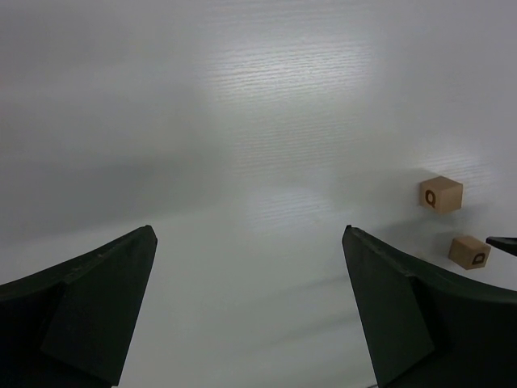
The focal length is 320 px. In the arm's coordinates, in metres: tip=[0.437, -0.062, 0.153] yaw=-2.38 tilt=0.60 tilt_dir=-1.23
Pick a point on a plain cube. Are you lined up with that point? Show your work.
Plain cube: pixel (440, 193)
Spot straight below the gripper: (209, 166)
Offset right in the image: about 0.238 m
Offset up in the image: about -0.042 m
Image right, in the arm's axes = (cos(yaw), sin(yaw)) = (cos(-2.38), sin(-2.38)) = (-0.724, -0.690)
Image up, in the arm's axes = (-sin(yaw), cos(yaw)) = (0.690, -0.724)
Move = offset right * image right + offset up * image up = 0.238 * (-0.724, -0.690) + (-0.042) * (0.690, -0.724) = (-0.201, -0.134) m
Goal = tip + move = (0.437, -0.062) + (-0.201, -0.134) = (0.236, -0.196) m
Distance to move = sqrt((-0.201)^2 + (-0.134)^2) = 0.242 m
Lined up (within 0.02 m)? 0.242 >= 0.02, so no
